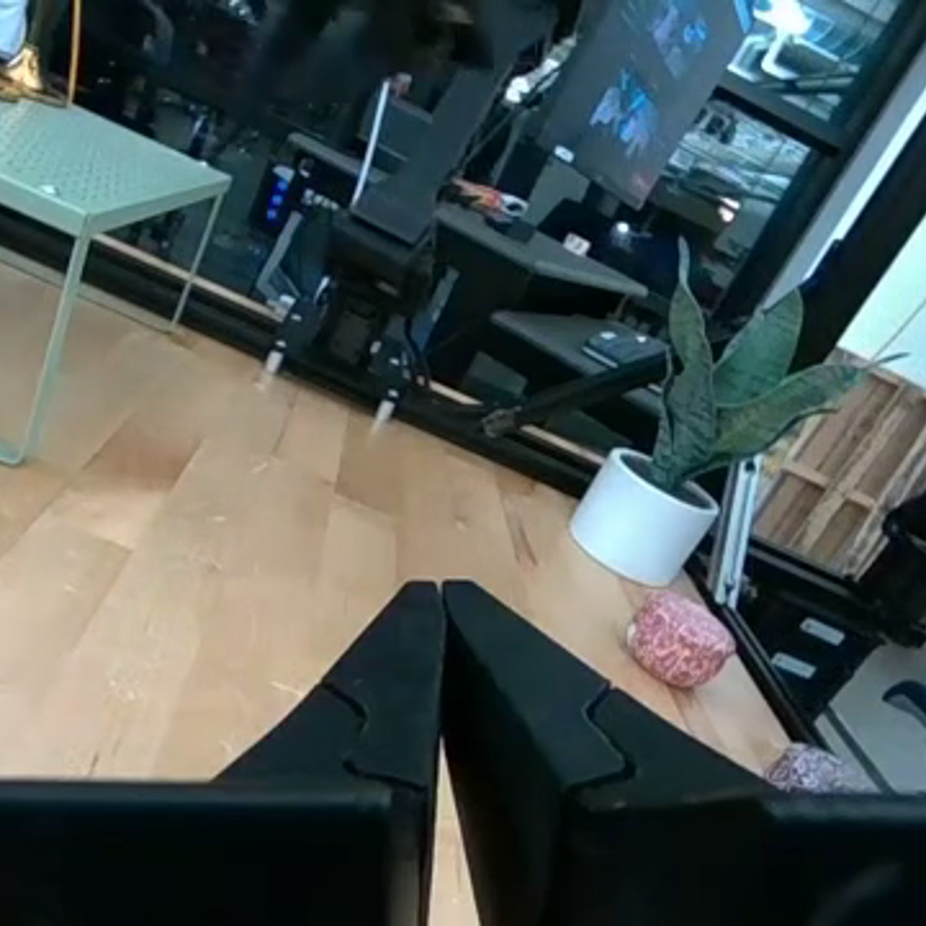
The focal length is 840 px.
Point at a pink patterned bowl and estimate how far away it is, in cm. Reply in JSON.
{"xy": [677, 641], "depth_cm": 51.8}
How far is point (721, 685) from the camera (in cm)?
55.9
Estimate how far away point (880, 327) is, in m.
1.814
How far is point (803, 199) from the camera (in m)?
1.093
